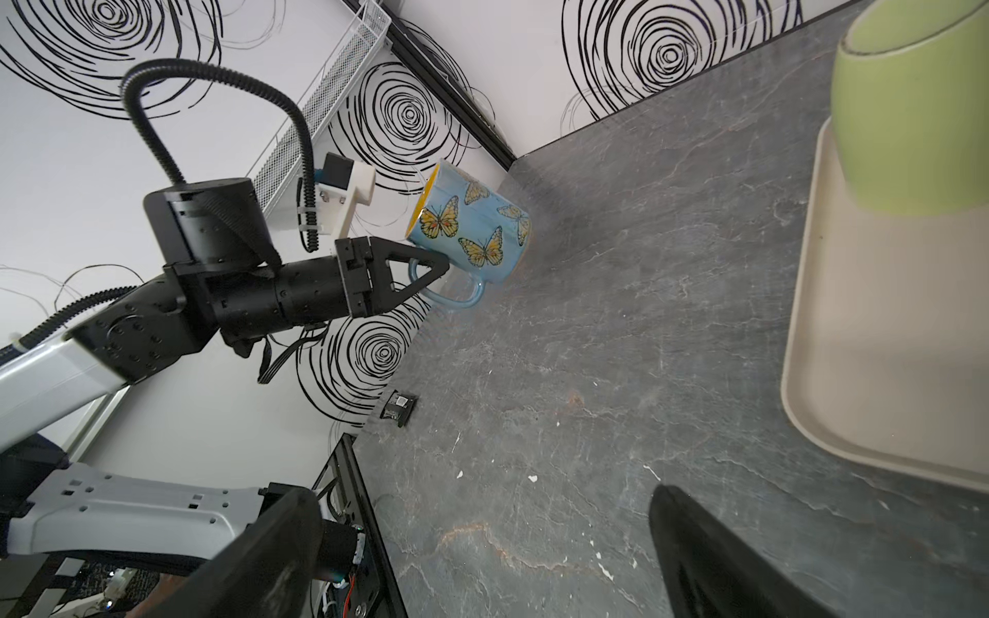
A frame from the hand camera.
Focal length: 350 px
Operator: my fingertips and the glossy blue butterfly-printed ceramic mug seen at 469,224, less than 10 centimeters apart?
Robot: No.
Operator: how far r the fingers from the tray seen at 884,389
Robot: 237 millimeters.
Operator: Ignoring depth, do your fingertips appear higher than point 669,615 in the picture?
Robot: Yes.
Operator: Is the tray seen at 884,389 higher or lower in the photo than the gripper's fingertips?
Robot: Higher.
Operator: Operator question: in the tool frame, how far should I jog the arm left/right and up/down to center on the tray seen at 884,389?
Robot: 217 millimeters to the right, then 33 millimeters down.
